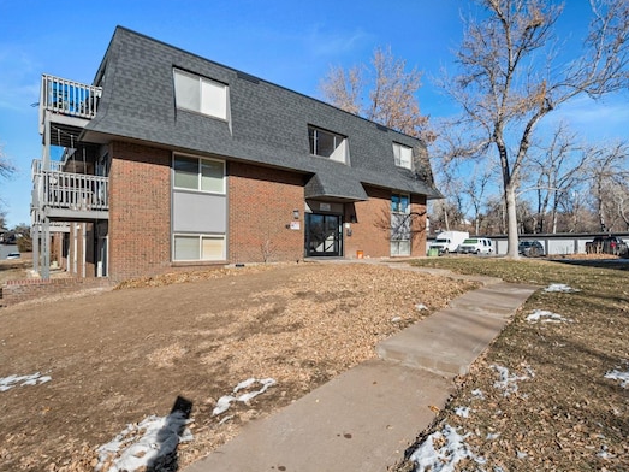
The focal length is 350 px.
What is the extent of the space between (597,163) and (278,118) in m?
17.0

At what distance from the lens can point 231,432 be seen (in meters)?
2.90

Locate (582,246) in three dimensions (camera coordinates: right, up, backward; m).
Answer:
(28.46, -1.09, -37.40)

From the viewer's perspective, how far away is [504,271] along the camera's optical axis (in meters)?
10.9

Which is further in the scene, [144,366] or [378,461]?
[144,366]

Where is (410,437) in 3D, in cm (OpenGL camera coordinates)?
(76, -158, -276)

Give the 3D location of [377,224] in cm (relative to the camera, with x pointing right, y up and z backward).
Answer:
(349, 63, -1965)

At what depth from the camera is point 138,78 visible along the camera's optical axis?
1135 centimetres

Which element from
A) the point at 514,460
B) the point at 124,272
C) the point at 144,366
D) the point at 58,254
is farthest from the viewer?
the point at 58,254

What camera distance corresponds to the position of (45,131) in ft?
38.0

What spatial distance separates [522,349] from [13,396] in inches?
234

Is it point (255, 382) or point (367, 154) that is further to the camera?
point (367, 154)

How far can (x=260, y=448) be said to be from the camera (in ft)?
8.73

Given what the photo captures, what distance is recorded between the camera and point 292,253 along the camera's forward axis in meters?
15.6

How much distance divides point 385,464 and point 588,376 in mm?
2552

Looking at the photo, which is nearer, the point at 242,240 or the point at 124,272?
the point at 124,272

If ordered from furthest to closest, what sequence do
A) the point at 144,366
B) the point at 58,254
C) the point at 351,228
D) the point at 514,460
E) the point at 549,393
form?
the point at 58,254 → the point at 351,228 → the point at 144,366 → the point at 549,393 → the point at 514,460

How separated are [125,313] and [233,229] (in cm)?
682

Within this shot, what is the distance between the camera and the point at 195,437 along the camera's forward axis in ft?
9.38

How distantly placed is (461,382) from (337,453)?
1.74m

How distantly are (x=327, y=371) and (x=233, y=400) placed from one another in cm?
111

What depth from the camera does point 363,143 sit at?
1917 cm

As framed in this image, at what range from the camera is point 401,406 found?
3.23 m
